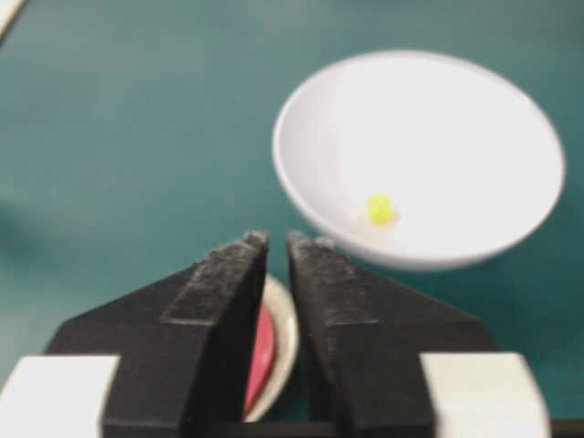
which is nearer, pixel column 21, row 58 or pixel column 501, row 283
Answer: Pixel column 501, row 283.
which one is more distant pixel column 568, row 349 or pixel column 270, row 96
Answer: Pixel column 270, row 96.
If I'm looking through this camera, how far away is pixel column 269, row 73?
Answer: 46 centimetres.
Is it more than 67 centimetres from the camera to pixel column 553, row 184?
Answer: No.
Measure how far pixel column 21, row 58 and pixel column 553, row 184 are from each other.
Answer: 41 centimetres.
